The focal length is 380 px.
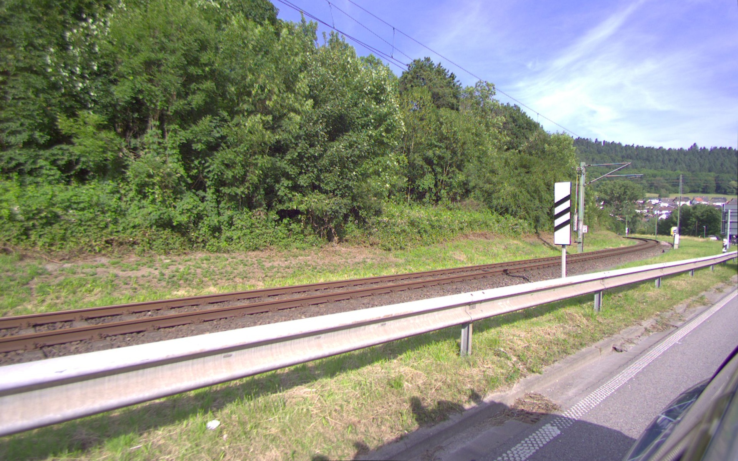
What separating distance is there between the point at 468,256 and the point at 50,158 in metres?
21.8

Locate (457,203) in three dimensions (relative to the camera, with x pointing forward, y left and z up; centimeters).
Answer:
(4076, -996, 229)

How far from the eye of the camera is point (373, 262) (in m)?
17.9

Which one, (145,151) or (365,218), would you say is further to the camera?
(365,218)

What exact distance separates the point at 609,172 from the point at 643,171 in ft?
7.96

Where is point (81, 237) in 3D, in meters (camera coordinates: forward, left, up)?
(12.48, 9.23, -0.34)

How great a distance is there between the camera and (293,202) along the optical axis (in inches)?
697

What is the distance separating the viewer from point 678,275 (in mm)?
11314

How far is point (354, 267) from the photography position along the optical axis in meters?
16.8

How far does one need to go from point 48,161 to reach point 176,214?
24.9ft

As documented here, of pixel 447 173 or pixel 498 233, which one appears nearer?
pixel 498 233

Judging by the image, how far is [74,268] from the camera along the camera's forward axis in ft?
36.9

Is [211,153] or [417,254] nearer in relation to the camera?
[211,153]

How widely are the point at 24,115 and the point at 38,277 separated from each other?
9965 millimetres

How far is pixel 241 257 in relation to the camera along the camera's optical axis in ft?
49.6

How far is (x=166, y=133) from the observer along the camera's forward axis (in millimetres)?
15686

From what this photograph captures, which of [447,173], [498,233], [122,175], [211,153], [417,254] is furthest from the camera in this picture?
[447,173]

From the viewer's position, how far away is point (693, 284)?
10.0 meters

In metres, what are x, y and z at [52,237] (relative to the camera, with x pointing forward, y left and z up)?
(11.81, 9.65, -0.33)

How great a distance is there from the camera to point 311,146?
21.0 m

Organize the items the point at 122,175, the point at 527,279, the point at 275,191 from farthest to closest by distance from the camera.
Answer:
the point at 275,191, the point at 122,175, the point at 527,279

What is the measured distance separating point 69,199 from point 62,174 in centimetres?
401

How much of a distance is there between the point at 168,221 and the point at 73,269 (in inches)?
148
